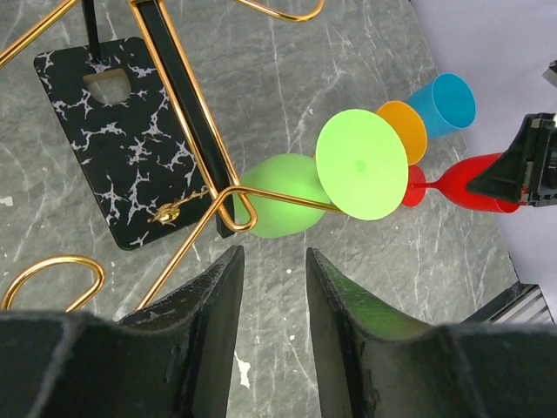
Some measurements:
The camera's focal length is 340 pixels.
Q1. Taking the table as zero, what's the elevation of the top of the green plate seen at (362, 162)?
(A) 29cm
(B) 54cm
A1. (A) 29cm

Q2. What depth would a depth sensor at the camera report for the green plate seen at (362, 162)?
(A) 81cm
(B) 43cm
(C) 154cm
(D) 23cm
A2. (D) 23cm

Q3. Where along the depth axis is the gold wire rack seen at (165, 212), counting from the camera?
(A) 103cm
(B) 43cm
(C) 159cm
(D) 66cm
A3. (B) 43cm

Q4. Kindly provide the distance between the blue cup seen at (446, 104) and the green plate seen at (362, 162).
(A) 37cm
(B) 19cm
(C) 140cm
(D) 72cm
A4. (A) 37cm

